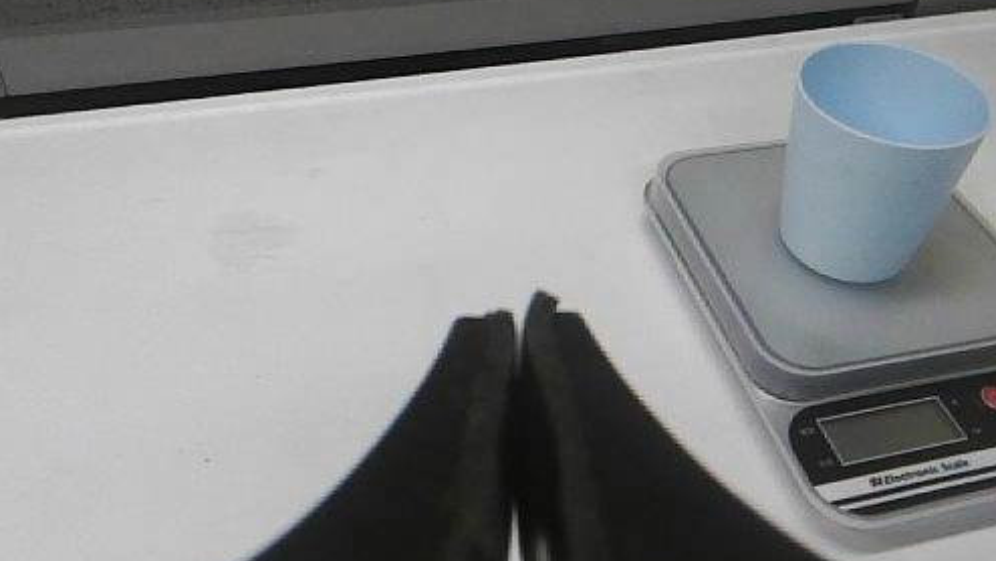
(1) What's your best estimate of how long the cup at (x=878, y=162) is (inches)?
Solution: ~4.0 in
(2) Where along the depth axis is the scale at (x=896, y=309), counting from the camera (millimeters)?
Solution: ~414 mm
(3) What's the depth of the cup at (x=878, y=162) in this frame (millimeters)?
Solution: ~373 mm
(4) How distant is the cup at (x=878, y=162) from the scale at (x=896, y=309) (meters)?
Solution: ~0.077 m
